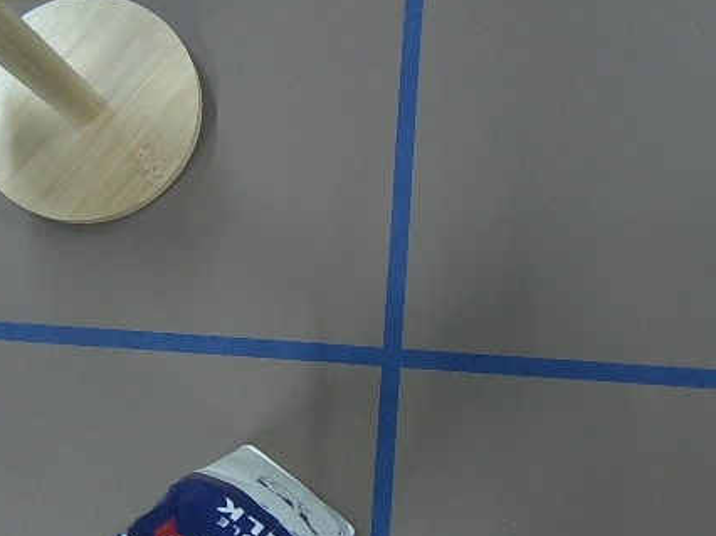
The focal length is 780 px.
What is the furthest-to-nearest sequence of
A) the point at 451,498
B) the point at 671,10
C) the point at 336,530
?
the point at 671,10 > the point at 451,498 > the point at 336,530

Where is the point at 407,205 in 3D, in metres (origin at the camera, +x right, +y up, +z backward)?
(0.027, 0.033, -0.422)

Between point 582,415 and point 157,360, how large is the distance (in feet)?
0.74

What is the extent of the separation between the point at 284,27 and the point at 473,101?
0.11 meters

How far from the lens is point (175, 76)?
1.389 feet

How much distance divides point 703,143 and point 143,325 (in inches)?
12.38

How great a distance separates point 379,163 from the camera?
0.43m

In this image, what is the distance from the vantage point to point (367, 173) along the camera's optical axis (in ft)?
1.40

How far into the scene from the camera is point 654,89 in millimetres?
425

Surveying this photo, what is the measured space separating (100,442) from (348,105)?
0.739 feet

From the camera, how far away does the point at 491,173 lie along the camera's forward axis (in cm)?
42.2

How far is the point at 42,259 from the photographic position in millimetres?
426

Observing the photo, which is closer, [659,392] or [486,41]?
[659,392]

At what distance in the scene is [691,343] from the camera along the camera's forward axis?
0.41 m

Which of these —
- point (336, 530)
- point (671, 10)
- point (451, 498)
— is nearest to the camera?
point (336, 530)

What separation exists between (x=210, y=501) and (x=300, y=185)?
19.8 centimetres

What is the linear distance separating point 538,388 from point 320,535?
0.14 m

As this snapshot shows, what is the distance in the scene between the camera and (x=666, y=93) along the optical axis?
0.42m

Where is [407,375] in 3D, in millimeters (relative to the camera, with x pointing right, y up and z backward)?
(26, -57, -409)

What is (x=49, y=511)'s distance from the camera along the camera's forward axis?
0.41 m

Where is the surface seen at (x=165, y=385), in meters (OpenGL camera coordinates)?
(-0.102, -0.063, -0.414)

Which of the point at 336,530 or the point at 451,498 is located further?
the point at 451,498

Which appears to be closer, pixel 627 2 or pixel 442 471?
pixel 442 471
